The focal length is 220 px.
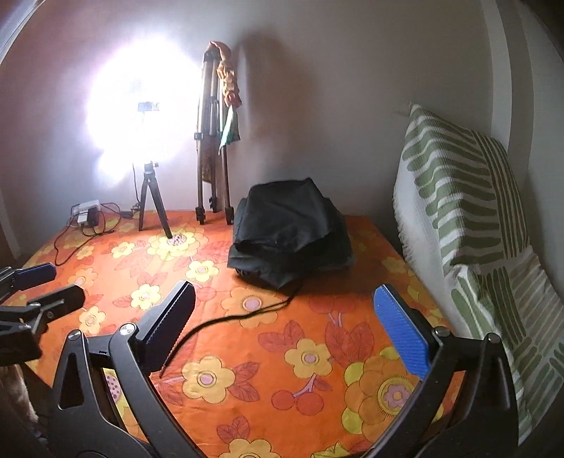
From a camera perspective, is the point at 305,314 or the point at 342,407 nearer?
the point at 342,407

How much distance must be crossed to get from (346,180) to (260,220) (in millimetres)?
319

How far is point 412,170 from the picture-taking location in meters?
0.52

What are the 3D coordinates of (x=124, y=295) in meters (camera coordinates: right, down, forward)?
(-0.309, 0.133, 0.322)

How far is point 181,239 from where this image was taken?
1.678 feet

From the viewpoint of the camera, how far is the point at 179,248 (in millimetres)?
476

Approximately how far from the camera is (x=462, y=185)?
0.41 m

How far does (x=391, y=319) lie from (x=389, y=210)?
671mm

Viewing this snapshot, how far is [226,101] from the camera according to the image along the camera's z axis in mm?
437

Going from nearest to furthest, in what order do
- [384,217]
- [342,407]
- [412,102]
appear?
1. [342,407]
2. [412,102]
3. [384,217]

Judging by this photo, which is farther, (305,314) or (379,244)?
(379,244)

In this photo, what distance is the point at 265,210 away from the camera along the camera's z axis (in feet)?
1.61

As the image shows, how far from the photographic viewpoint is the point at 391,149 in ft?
1.91

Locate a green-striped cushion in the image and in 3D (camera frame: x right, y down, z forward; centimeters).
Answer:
(465, 197), at (45.2, -7.1, 39.7)

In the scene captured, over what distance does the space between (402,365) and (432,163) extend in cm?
49.0

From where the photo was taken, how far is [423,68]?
17.68 inches

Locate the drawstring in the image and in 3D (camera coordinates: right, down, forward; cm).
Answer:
[224, 319], at (-9.5, 15.0, 31.9)

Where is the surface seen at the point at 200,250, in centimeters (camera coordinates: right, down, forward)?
(-19.4, 5.6, 48.1)

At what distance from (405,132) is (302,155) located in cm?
34.2
